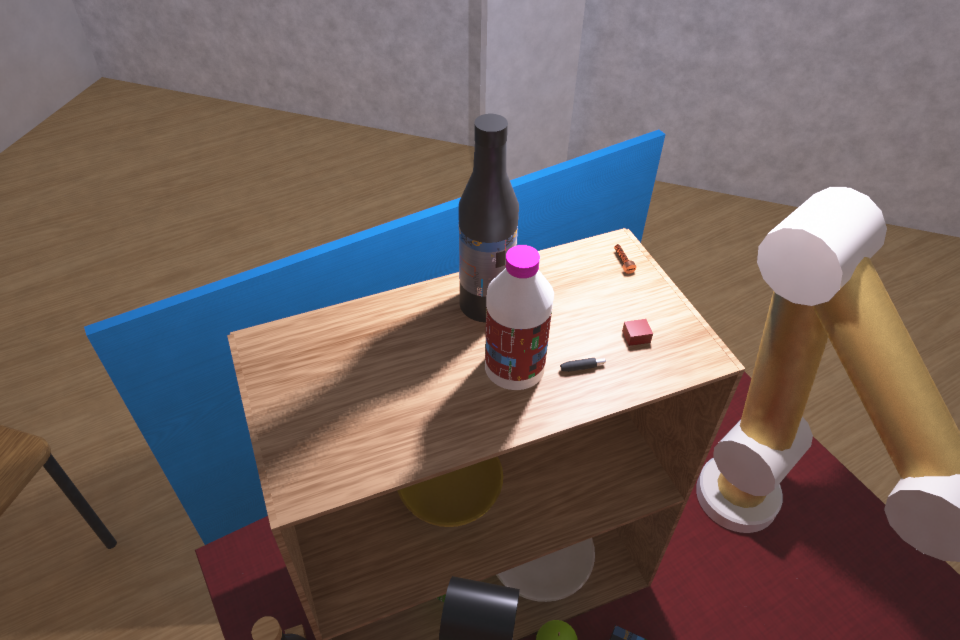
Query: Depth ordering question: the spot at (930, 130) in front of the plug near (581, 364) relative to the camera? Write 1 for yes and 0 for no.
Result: 0
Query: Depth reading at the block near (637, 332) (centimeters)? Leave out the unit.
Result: 78
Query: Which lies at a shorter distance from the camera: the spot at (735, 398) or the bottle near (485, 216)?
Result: bottle near (485, 216)
